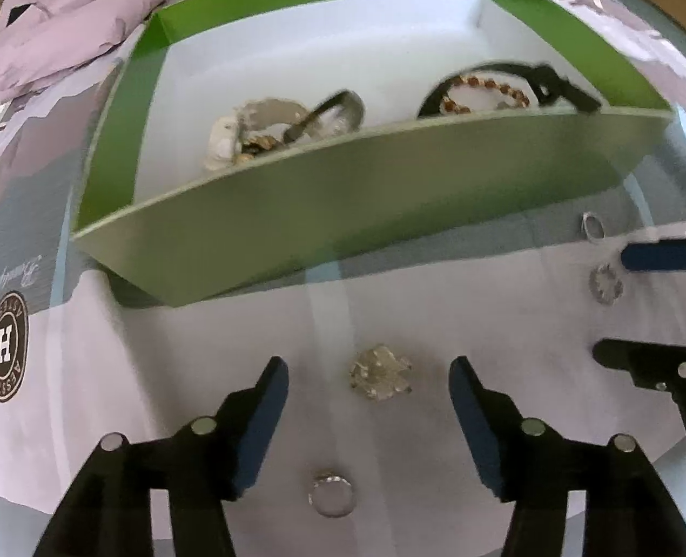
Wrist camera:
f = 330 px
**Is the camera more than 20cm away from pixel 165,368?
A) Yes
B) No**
B) No

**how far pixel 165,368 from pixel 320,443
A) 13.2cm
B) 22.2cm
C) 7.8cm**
C) 7.8cm

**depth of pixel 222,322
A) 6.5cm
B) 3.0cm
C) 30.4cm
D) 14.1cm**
D) 14.1cm

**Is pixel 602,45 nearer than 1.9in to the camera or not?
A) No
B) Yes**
A) No

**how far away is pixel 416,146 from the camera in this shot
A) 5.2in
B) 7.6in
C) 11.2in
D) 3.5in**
D) 3.5in

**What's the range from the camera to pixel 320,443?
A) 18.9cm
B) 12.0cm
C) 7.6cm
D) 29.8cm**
B) 12.0cm

